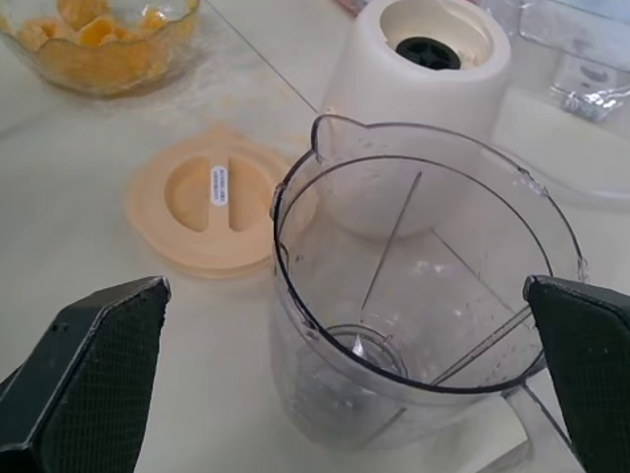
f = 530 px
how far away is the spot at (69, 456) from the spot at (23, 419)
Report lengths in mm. 8 millimetres
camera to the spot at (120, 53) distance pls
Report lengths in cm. 42.3 centimetres
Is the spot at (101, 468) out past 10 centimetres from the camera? No
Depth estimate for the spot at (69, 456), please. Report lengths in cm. 6.0 centimetres
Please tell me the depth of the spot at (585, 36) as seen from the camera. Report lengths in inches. 22.7 inches
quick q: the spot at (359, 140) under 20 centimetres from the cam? No
